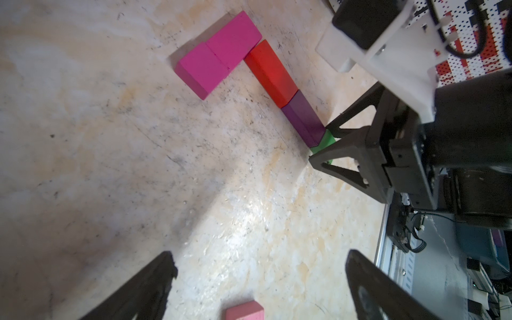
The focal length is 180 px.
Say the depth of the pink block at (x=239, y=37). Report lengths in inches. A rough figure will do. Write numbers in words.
six inches
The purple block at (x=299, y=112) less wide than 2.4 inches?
yes
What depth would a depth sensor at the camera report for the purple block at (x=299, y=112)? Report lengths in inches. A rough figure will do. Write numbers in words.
eight inches
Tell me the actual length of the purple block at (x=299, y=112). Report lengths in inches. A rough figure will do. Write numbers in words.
two inches
